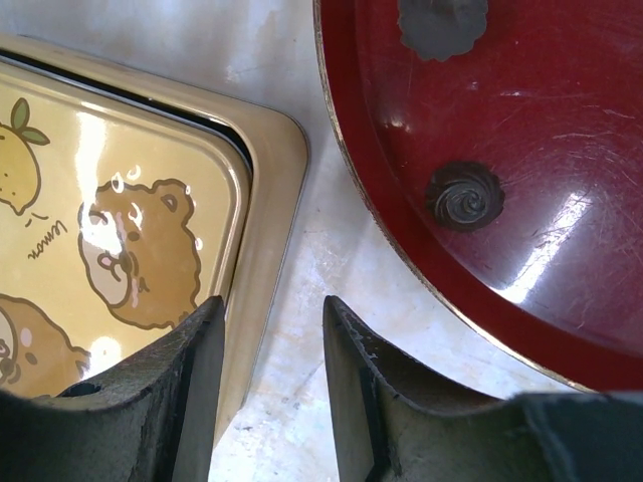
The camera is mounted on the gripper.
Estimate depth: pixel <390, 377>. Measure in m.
roughly 0.082 m
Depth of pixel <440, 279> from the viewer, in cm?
roughly 17.6 cm
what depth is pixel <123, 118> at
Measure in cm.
roughly 13.2 cm
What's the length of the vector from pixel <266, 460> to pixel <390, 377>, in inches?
roughly 8.3 in
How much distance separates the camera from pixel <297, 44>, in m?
roughly 0.183 m
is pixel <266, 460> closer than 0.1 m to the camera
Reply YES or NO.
NO
